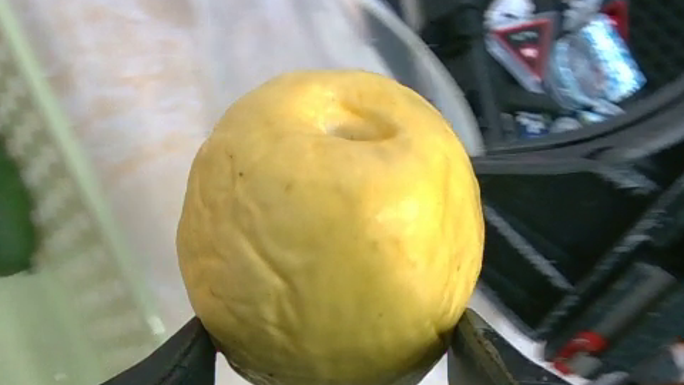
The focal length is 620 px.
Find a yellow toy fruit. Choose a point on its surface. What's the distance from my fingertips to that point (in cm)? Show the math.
Where the fingertips would meet: at (337, 324), depth ≈ 14.9 cm
Yellow toy fruit: at (329, 235), depth ≈ 11.1 cm
Ahead = object depth - fingertip depth = 11.1 - 14.9 = -3.8 cm
Right of the fingertips ≈ -0.1 cm
Down from the fingertips ≈ -2.1 cm
Total distance = sqrt(ahead^2 + right^2 + down^2) = sqrt((-3.8)^2 + (-0.1)^2 + (-2.1)^2) = 4.3 cm
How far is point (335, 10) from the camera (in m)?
0.45
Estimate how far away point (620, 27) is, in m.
0.56
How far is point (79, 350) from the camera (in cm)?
30.1
